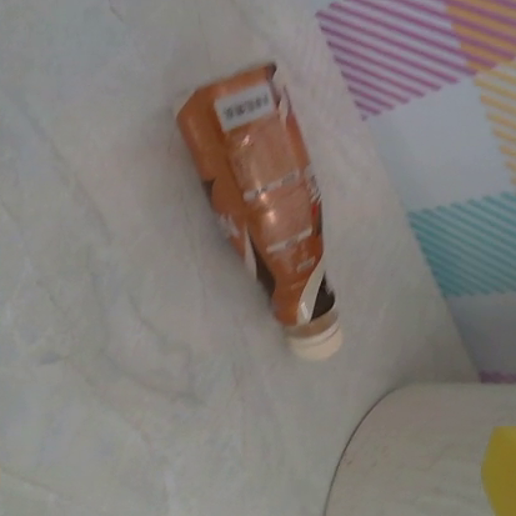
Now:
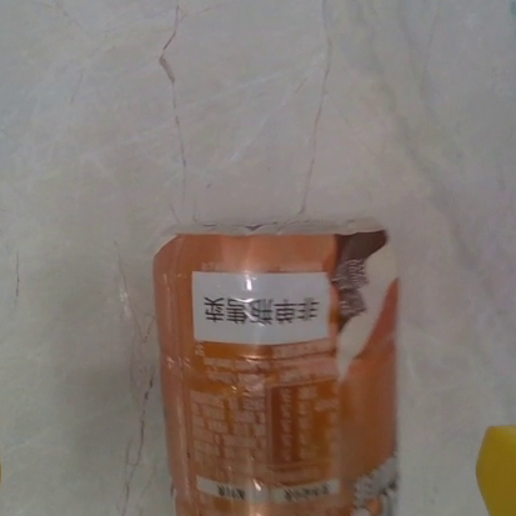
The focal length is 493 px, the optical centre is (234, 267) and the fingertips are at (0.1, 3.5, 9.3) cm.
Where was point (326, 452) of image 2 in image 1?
[290, 159]
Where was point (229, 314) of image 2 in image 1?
[236, 112]
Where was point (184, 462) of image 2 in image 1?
[234, 193]
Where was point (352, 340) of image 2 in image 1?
[283, 109]
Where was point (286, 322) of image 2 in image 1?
[259, 108]
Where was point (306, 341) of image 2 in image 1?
[268, 114]
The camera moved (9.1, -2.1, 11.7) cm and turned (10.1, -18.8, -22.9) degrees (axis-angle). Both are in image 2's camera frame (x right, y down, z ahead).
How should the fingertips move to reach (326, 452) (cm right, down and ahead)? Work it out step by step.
In image 1: (290, 159)
Lens distortion: small
Corrected for the turn = (290, 159) rotated by (-10.1, 18.8, 22.9) degrees = (485, 306)
Shift in x = 485 - 326 = 159 px
Pixels from centre = 485 - 234 = 251 px
Depth = (focal length * move right - pixels from centre * move ahead) / shift = (493 * 9.1 - 251 * 11.7) / 159 = (4486.3 - 2936.7) / 159 = 1549.6 / 159 = 9.7 cm
Right of the camera = (x - centre x) * depth / focal length = (326 - 234) * 9.7 / 493 = 1.8 cm
Down from the camera = (y - centre y) * depth / focal length = (452 - 267) * 9.7 / 493 = 3.6 cm
Offset = (right, down, depth) - fingertips = (1.8, 3.6, 9.7) - (0.1, 3.5, 9.3) = (1.7, 0.1, 0.4) cm
Between the fingers? yes
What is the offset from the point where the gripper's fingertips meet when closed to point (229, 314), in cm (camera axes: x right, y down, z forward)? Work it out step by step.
In image 1: (236, 112)
Lens distortion: small
Corrected for the turn = (236, 112) rotated by (-10.1, 18.8, 22.9) degrees = (444, 240)
Shift in x = 444 - 229 = 215 px
Pixels from centre = 444 - 234 = 210 px
Depth = (focal length * move right - pixels from centre * move ahead) / shift = (493 * 9.1 - 210 * 11.7) / 215 = (4486.3 - 2457) / 215 = 2029.3 / 215 = 9.4 cm
Right of the camera = (x - centre x) * depth / focal length = (229 - 234) * 9.4 / 493 = -0.1 cm
Down from the camera = (y - centre y) * depth / focal length = (314 - 267) * 9.4 / 493 = 0.9 cm
Offset = (right, down, depth) - fingertips = (-0.1, 0.9, 9.4) - (0.1, 3.5, 9.3) = (-0.2, -2.6, 0.1) cm
Between the fingers? no
